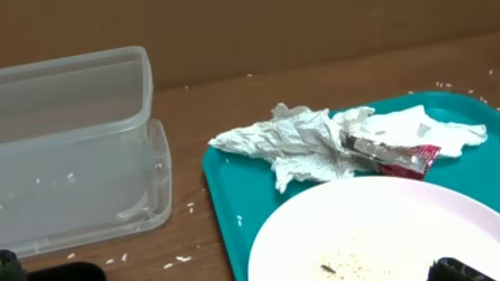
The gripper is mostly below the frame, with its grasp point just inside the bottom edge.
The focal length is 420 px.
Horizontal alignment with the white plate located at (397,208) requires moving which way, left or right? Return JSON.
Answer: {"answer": "right"}
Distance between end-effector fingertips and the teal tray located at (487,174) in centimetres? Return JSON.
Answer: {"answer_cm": 35.4}
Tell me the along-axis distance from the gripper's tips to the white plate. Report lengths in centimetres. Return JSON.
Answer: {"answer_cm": 19.3}
